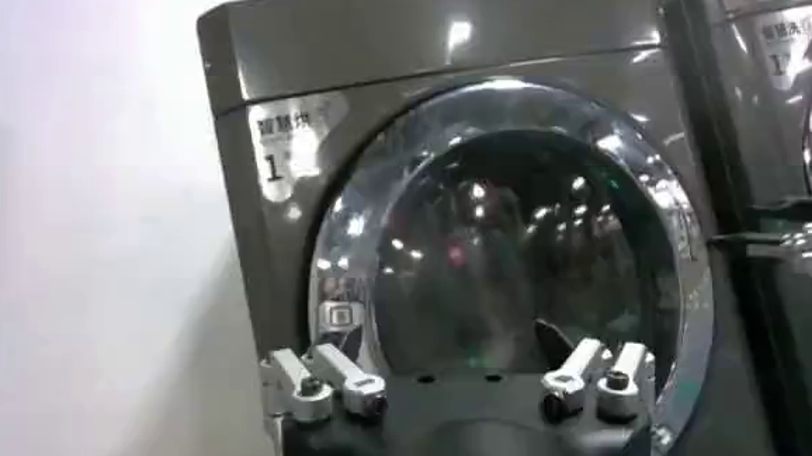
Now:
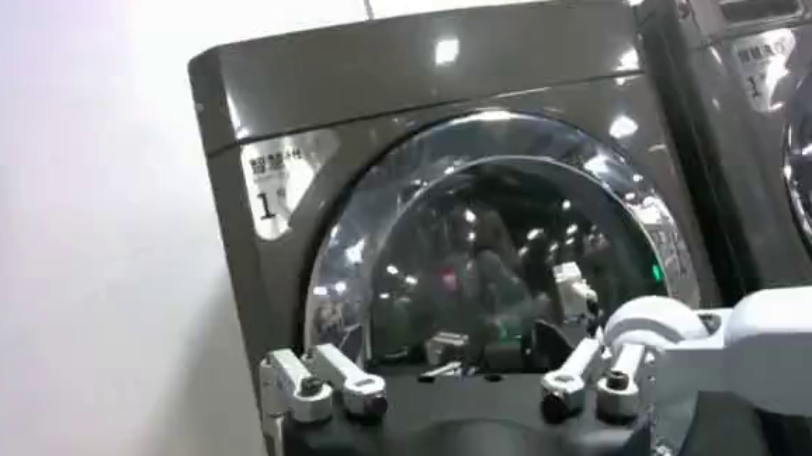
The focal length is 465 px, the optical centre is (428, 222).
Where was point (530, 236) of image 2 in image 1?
[538, 214]
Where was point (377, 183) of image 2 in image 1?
[383, 151]
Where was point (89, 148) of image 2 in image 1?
[94, 114]
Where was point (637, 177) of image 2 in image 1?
[652, 157]
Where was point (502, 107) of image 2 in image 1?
[515, 76]
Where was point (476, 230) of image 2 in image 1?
[484, 205]
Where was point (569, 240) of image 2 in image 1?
[578, 220]
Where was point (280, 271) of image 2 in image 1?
[285, 238]
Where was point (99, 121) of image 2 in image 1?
[104, 88]
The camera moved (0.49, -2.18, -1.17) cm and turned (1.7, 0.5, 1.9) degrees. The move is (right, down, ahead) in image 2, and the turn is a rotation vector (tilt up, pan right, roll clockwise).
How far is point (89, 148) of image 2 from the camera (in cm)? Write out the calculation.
Match in image 1: (94, 114)
Lens distortion: small
Without the rotation = (94, 114) rotated by (-1.7, -0.5, -1.9) degrees = (87, 139)
Disparity in y = 139 - 148 = -9 px, too small to triangulate
Estimated depth ≈ 125.8 cm
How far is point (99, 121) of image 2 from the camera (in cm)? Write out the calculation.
Match in image 1: (104, 88)
Lens distortion: small
Without the rotation = (104, 88) rotated by (-1.7, -0.5, -1.9) degrees = (96, 113)
Disparity in y = 113 - 121 = -8 px, too small to triangulate
Estimated depth ≈ 127.6 cm
